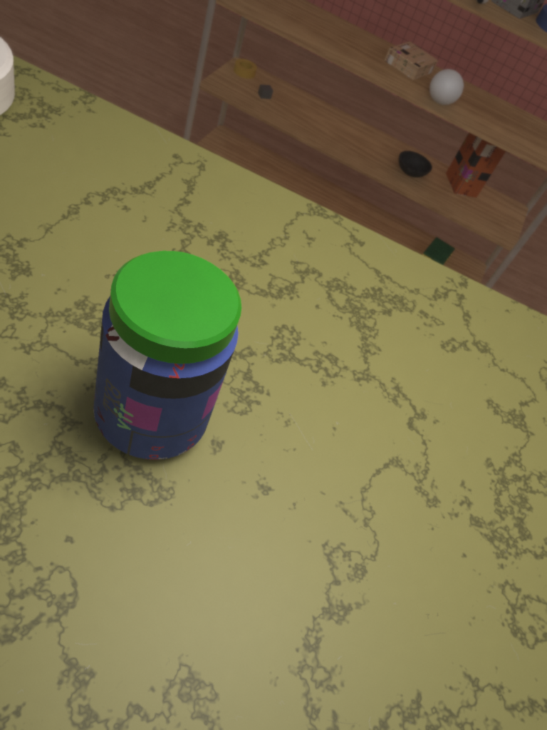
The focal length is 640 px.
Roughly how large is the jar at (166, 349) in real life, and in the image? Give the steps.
Physical size ~ 10.9 cm
Edges: (152, 459), (179, 251)
Apparent size = sqrt((179 - 152)**2 + (459 - 251)**2) = 210 px
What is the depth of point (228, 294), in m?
0.291
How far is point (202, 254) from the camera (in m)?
0.448
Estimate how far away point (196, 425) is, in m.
0.324
